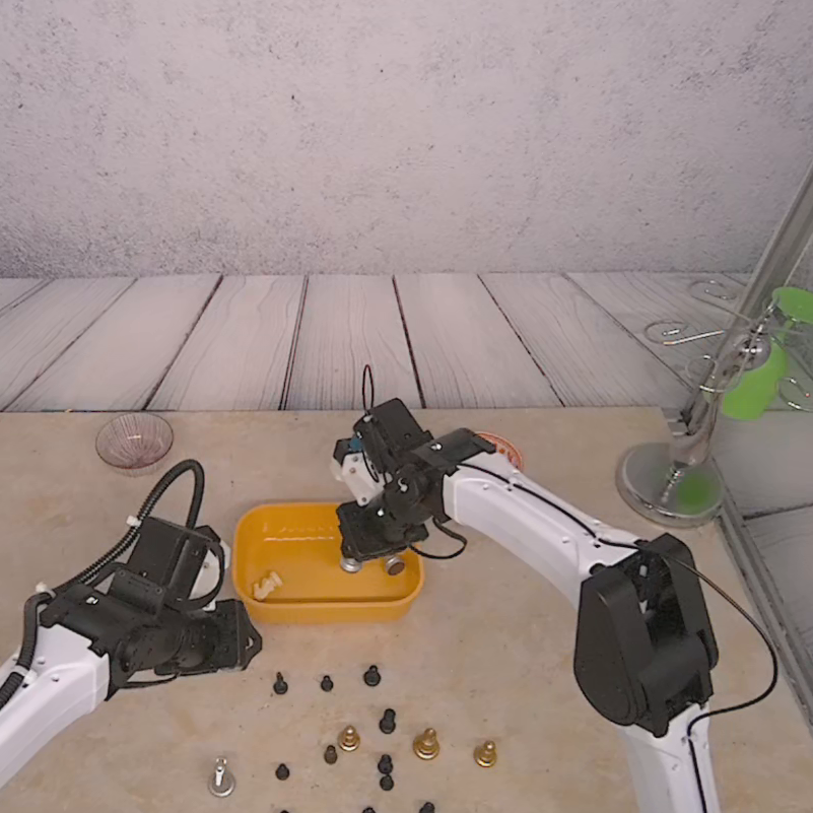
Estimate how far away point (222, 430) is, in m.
1.231
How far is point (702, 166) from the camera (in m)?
0.958
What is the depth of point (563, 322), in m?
1.148
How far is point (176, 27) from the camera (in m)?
0.840
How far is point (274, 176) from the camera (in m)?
0.974
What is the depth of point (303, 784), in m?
0.865
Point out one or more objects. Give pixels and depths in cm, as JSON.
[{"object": "green cup on stand", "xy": [746, 398], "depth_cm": 101.4}, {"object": "small clear glass bowl", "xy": [133, 443], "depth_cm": 118.3}]
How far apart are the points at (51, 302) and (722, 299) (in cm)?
90.6
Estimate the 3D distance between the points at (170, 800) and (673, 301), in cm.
96.1
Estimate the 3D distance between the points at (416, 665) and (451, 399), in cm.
48.2
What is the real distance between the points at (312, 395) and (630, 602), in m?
0.751
